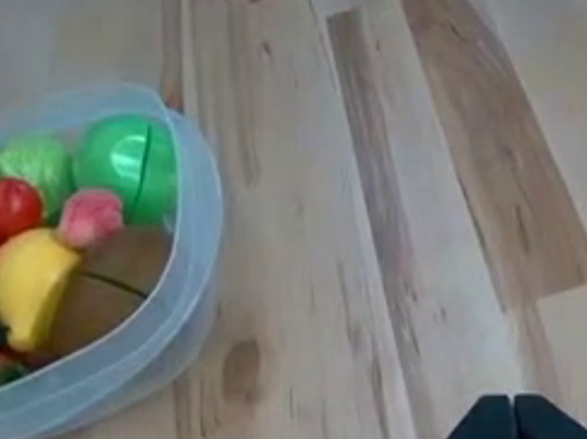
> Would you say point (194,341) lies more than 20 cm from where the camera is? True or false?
true
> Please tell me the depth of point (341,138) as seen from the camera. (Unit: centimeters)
about 40.3 cm
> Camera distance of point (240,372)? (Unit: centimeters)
about 33.1 cm
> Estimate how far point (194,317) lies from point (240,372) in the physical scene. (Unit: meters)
about 0.031 m
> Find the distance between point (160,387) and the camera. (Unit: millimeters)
about 338 mm
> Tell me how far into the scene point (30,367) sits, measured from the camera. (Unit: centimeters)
about 33.0 cm
